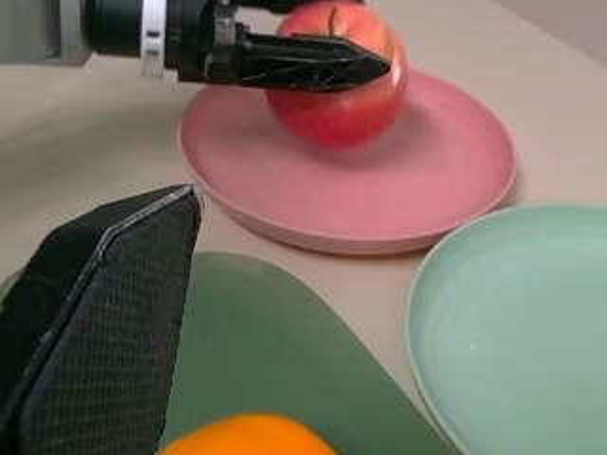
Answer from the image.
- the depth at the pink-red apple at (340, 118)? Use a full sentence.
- Seen from the camera, the pink-red apple at (340, 118) lies at a depth of 0.410 m.
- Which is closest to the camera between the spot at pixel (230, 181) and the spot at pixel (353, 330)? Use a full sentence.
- Between the spot at pixel (230, 181) and the spot at pixel (353, 330), the lens is nearest to the spot at pixel (353, 330).
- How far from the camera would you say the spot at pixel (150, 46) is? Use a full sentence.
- Looking through the camera, the spot at pixel (150, 46) is about 0.353 m away.
